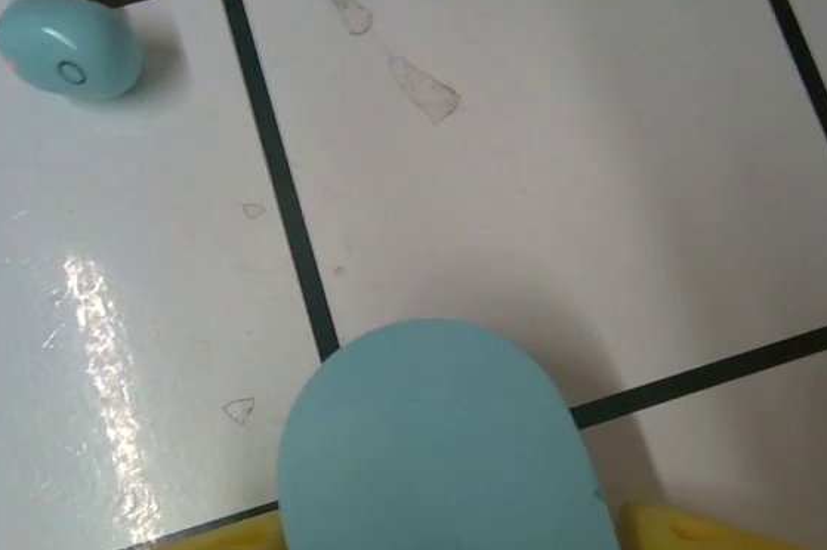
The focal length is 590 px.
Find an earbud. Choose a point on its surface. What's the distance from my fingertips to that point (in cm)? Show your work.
Where the fingertips would meet: at (468, 538), depth ≈ 9.3 cm
Earbud: at (62, 42), depth ≈ 9.7 cm
Forward = object depth - fingertip depth = 9.7 - 9.3 = 0.4 cm
Right of the fingertips ≈ -6.8 cm
Down from the fingertips ≈ -8.1 cm
Straight-line distance = √(forward² + right² + down²) = √(0.4² + (-6.8)² + (-8.1)²) = 10.6 cm
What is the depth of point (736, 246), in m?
0.104
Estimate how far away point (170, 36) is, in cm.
10.8
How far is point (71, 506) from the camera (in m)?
0.096
